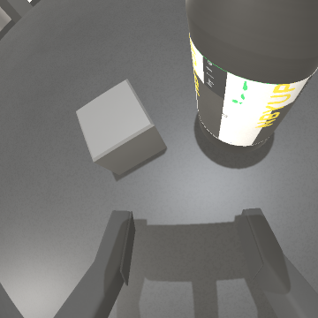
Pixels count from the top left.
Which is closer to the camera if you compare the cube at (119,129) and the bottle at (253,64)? the bottle
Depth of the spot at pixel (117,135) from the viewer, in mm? 104 mm
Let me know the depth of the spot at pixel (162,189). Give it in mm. 130 mm
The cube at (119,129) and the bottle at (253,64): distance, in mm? 74 mm
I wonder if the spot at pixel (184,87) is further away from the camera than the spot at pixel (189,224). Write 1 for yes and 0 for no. 1
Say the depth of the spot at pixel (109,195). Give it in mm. 137 mm
